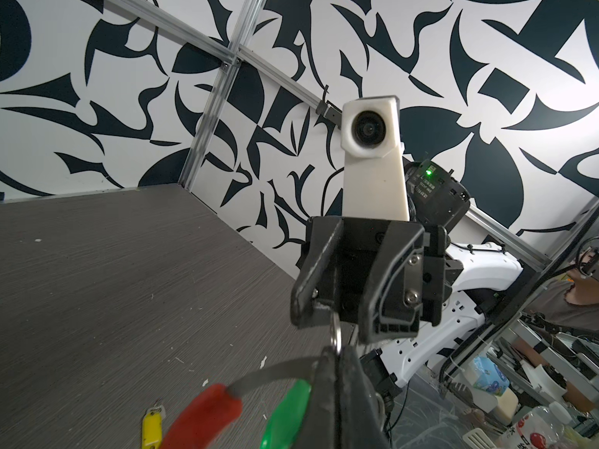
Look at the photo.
- Please tell me whether the point at <254, 140> or the point at <80, 160> is farther from the camera.
- the point at <254, 140>
- Please tell me whether the point at <249, 189> or the point at <47, 120> is farther from the camera.
- the point at <249, 189>
- Please tell me whether the point at <234, 252> or the point at <54, 12> is farther from the camera.
- the point at <234, 252>
- What's the depth of the point at <249, 86> in this frame?
- 81.1 centimeters
- Estimate the distance that separates the point at <80, 160> and the point at <254, 140>.
- 41.4 centimeters
- Find the real distance, not the image one, between the point at <47, 120> and the point at <234, 252>.
- 45.0 centimeters
- What is the direct line distance between the point at <249, 189> and the point at <54, 12>?
- 51.9 centimeters
